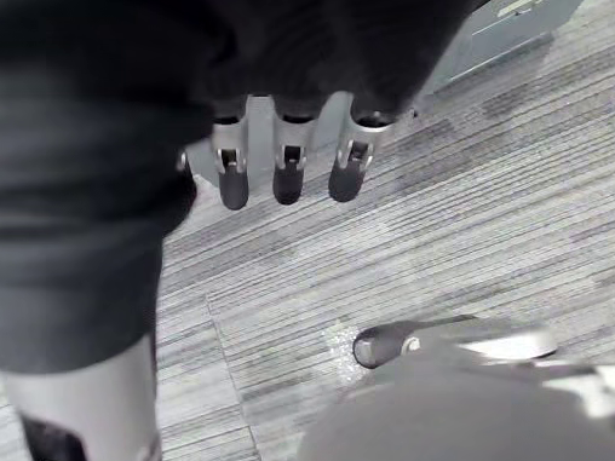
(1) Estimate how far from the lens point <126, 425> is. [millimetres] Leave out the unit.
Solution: 67
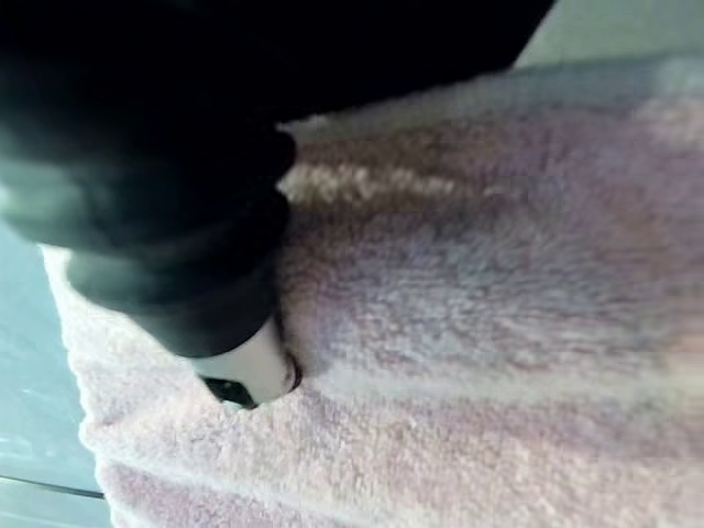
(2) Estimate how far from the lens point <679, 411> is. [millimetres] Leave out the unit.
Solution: 86
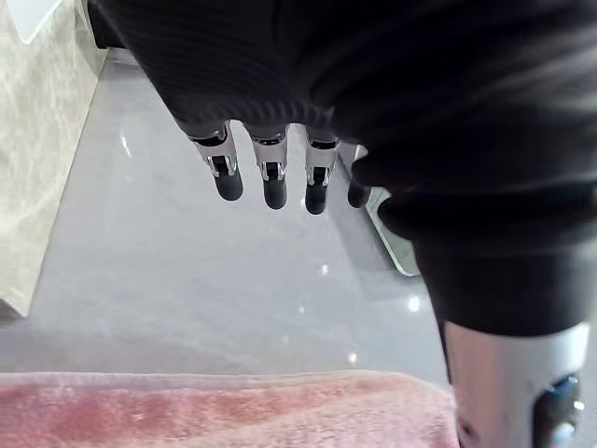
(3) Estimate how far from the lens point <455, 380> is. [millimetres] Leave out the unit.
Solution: 62
